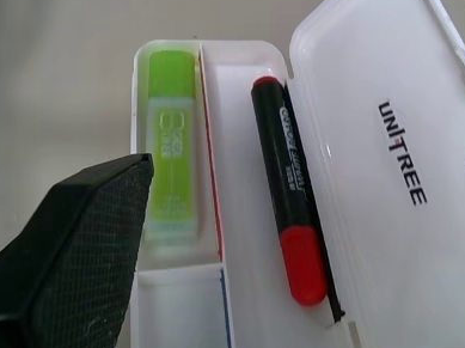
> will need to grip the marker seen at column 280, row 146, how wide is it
The marker seen at column 280, row 146 is roughly 1.7cm across.
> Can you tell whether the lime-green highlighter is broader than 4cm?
No.
